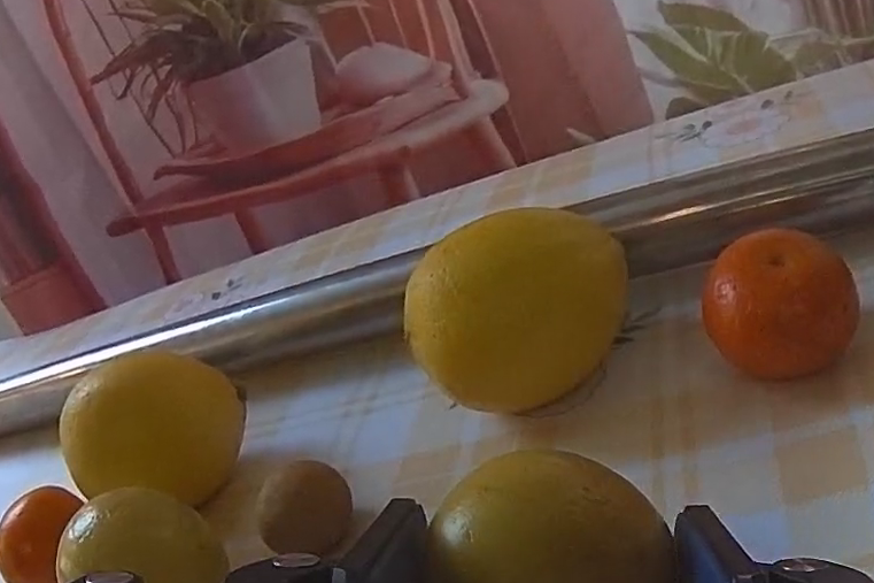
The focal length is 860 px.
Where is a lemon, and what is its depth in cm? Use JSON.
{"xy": [517, 306], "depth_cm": 21.7}
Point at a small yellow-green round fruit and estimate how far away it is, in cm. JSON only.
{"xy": [548, 561], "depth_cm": 12.2}
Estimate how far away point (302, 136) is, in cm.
74.3
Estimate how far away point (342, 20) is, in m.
0.673
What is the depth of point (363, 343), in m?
0.306
